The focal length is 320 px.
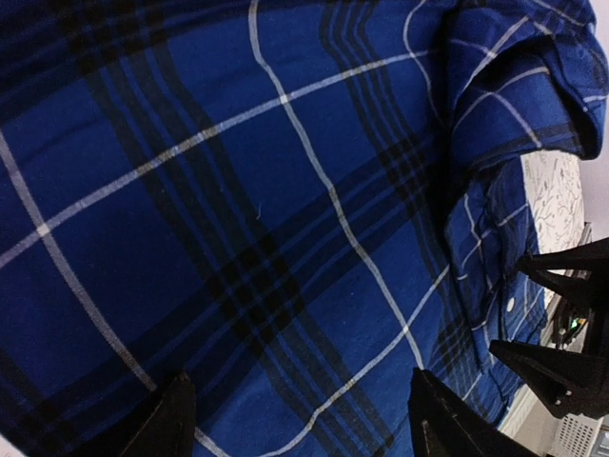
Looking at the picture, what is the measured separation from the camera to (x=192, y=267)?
10.9cm

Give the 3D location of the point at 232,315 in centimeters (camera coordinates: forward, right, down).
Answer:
(11.7, -2.6, 3.4)

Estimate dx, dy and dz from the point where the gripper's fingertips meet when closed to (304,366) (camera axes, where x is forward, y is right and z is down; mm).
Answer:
(40, 1, 11)

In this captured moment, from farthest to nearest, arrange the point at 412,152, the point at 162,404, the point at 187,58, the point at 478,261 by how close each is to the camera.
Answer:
the point at 478,261 → the point at 412,152 → the point at 187,58 → the point at 162,404

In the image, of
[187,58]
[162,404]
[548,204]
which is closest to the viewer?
[162,404]

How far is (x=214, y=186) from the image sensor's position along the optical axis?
0.370 feet

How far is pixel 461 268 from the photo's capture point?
19.3 cm

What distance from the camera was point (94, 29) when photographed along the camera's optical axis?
0.253 feet

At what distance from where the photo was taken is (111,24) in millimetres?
80

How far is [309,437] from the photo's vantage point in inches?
5.05

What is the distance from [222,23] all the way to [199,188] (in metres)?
0.064

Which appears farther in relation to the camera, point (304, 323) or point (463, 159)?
point (463, 159)

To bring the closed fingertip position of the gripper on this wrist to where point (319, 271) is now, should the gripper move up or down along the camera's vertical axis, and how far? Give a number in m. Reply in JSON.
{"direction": "up", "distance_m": 0.031}

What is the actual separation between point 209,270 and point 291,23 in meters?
0.109

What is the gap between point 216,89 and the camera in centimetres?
11.1

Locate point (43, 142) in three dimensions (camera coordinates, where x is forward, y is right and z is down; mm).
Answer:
(72, -76, -24)

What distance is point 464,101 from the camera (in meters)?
0.165

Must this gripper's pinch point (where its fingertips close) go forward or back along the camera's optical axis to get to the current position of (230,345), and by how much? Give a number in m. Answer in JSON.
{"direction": "forward", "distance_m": 0.022}

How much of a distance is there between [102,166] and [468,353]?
0.252 metres

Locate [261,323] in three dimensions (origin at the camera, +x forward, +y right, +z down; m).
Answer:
(0.125, -0.016, 0.039)

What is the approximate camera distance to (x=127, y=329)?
9.6 centimetres

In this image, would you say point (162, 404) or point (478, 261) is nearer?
point (162, 404)

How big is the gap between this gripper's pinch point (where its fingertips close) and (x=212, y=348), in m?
0.038

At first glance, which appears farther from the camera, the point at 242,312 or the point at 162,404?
the point at 242,312

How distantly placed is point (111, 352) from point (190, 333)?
3.0 centimetres

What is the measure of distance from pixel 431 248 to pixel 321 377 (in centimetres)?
9.7

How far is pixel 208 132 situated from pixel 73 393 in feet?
0.353
